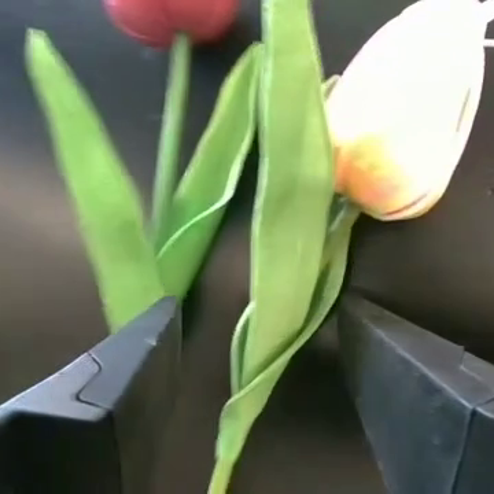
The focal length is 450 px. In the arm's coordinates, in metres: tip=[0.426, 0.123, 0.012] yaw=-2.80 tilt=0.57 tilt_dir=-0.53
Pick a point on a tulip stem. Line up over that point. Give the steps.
Tulip stem: pixel (180, 54)
Where the gripper would land: (270, 319)
Error right in the image ≈ -0.029 m
Error up in the image ≈ 0.076 m
Image right, in the arm's axes = (cos(yaw), sin(yaw)) = (cos(-2.80), sin(-2.80)) = (-0.942, -0.335)
Image up, in the arm's axes = (-sin(yaw), cos(yaw)) = (0.335, -0.942)
Move = error right × image right + error up × image up = -0.029 × (-0.942, -0.335) + 0.076 × (0.335, -0.942) = (0.053, -0.062) m
New position = tip + move = (0.426, 0.123) + (0.053, -0.062) = (0.479, 0.061) m
Length of the move = √(0.053² + (-0.062)²) = 0.082 m
Already lined up (within 0.02 m)? 0.082 ≥ 0.02, so no
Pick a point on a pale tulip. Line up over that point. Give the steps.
Pale tulip: pixel (402, 103)
Where the gripper would land: (270, 319)
Error right in the image ≈ 0.032 m
Error up in the image ≈ 0.047 m
Image right, in the arm's axes = (cos(yaw), sin(yaw)) = (cos(-2.80), sin(-2.80)) = (-0.942, -0.335)
Image up, in the arm's axes = (-sin(yaw), cos(yaw)) = (0.335, -0.942)
Move = error right × image right + error up × image up = 0.032 × (-0.942, -0.335) + 0.047 × (0.335, -0.942) = (-0.014, -0.055) m
New position = tip + move = (0.426, 0.123) + (-0.014, -0.055) = (0.412, 0.068) m
Length of the move = √((-0.014)² + (-0.055)²) = 0.057 m
Already lined up (within 0.02 m)? 0.057 ≥ 0.02, so no
